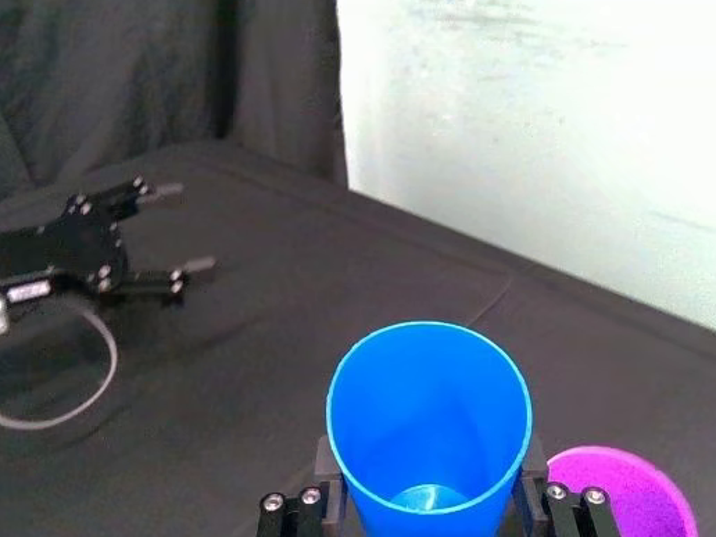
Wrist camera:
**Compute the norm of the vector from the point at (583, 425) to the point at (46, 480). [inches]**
about 14.2 in

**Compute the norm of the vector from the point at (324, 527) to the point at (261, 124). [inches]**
about 33.9 in

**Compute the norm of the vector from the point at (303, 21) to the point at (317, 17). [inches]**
about 0.9 in

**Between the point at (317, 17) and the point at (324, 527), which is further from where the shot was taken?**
the point at (317, 17)

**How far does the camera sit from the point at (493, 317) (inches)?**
about 18.3 in

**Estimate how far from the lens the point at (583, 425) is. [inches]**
about 14.3 in

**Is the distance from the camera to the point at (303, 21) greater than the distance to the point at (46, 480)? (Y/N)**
Y

